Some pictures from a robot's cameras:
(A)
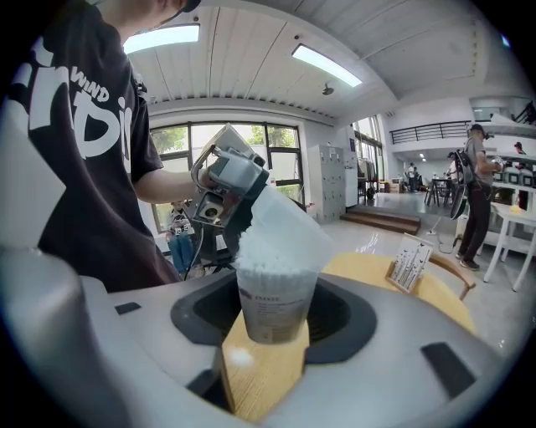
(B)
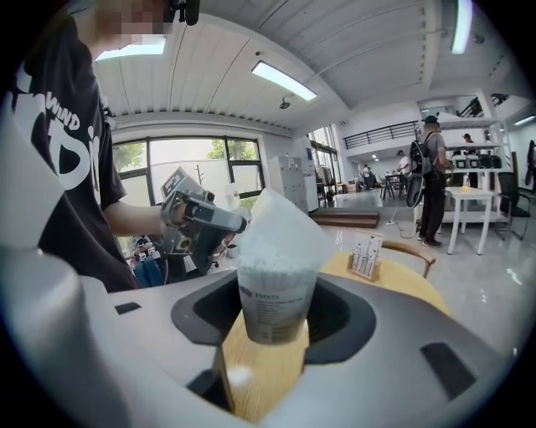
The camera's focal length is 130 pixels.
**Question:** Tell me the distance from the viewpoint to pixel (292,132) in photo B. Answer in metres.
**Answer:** 3.74

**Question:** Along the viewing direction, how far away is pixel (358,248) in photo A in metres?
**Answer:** 1.74

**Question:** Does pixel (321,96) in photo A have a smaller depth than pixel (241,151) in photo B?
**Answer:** yes

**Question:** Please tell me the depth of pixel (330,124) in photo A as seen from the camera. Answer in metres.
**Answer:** 3.15

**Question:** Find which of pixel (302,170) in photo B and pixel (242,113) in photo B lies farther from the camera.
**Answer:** pixel (302,170) in photo B

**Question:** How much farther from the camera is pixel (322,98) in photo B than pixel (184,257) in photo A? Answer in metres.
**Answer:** 0.81

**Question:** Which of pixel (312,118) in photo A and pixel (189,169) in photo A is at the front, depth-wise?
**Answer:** pixel (189,169) in photo A

